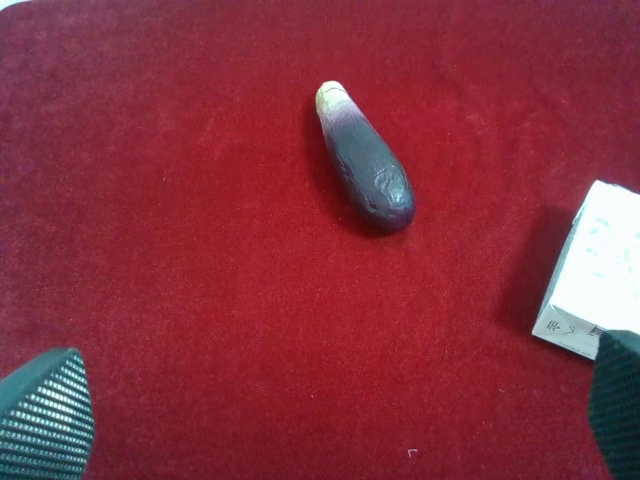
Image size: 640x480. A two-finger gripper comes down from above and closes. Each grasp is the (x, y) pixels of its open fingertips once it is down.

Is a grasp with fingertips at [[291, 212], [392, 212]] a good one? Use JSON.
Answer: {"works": false, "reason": "finger_hits_object"}

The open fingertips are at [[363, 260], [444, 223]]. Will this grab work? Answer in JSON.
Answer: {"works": false, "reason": "slips"}

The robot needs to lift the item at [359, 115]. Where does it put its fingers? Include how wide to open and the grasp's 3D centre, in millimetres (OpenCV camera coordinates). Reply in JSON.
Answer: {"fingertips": [[316, 191], [391, 135]], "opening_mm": 80, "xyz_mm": [24, -60, 462]}

